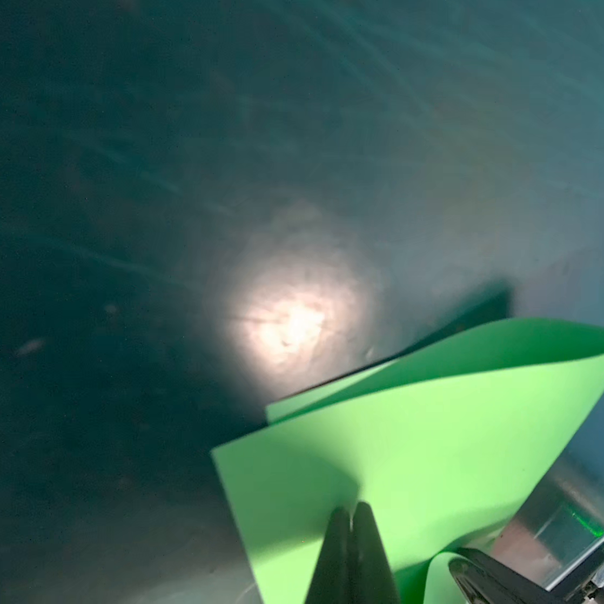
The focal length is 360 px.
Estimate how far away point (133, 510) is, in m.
0.064
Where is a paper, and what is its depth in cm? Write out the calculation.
Location: (437, 438)
Endpoints: (243, 543), (588, 412)
Span in pixels = sqrt((588 - 243)^2 + (543 - 412)^2) = 369 px
True span: about 9.9 cm
Depth = focal length * true span / span in pixels = 360 * 9.9 / 369 = 9.7 cm
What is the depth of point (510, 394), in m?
0.092
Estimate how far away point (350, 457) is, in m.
0.083
